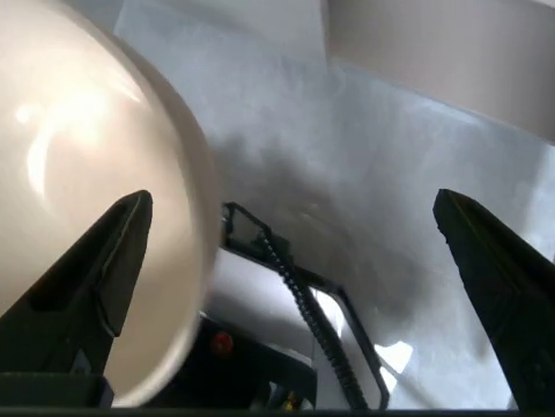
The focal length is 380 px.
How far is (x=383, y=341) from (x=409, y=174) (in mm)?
307

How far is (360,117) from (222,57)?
0.904ft

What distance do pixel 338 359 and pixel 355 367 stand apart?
31 millimetres

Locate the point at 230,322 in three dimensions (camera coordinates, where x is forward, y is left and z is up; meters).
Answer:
(0.509, 0.064, -0.154)

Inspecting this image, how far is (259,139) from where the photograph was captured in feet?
2.30

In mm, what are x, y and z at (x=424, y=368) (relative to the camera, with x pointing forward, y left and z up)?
(690, -266, -291)

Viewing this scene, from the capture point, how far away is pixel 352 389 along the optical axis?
0.44 m

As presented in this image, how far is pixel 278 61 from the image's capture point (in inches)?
26.81

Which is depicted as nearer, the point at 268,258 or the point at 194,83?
the point at 268,258

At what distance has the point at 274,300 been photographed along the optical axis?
1.564 ft

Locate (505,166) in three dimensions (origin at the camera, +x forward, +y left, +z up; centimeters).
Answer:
(64.5, -38.4, 7.1)

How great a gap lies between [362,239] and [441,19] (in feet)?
1.23

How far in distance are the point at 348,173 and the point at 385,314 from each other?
0.27 meters

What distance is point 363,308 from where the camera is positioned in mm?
699

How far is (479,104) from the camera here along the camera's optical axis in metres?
0.58

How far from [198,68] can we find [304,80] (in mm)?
202

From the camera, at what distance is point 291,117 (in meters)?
0.69

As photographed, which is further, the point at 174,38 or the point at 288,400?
the point at 174,38

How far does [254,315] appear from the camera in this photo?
493mm

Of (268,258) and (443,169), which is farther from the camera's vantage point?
(443,169)

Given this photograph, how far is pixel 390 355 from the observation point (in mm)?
699
